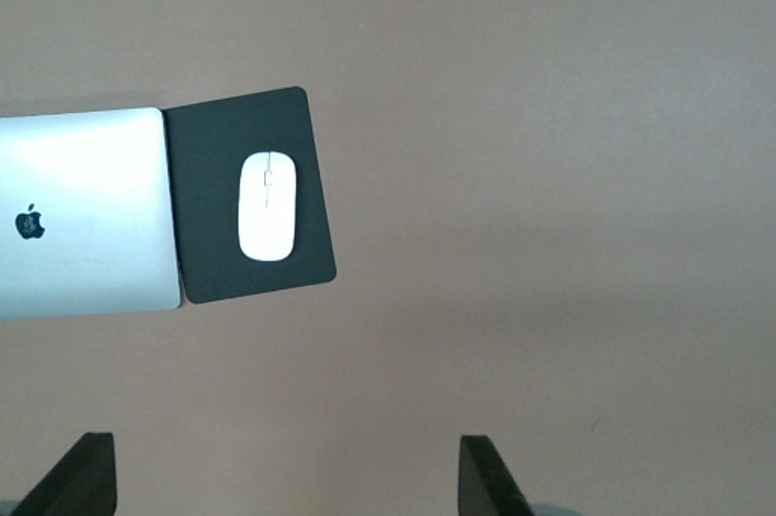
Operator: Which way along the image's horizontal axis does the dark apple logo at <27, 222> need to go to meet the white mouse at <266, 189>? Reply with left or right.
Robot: right
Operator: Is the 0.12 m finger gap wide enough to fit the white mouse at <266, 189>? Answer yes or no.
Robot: yes
